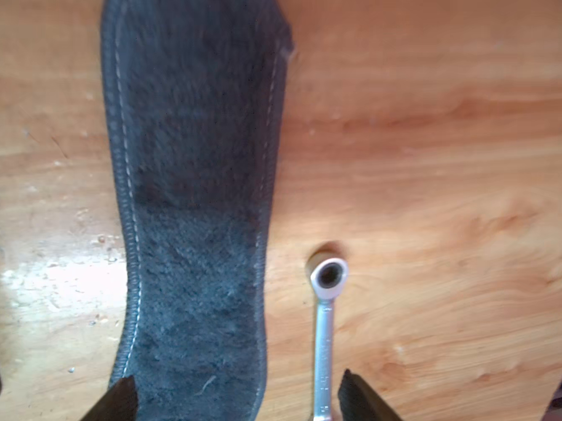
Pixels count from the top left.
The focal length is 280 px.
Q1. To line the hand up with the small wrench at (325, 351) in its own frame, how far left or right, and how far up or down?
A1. right: 4.7 cm; down: 4.0 cm

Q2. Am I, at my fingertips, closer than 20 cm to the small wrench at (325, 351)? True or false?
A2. true

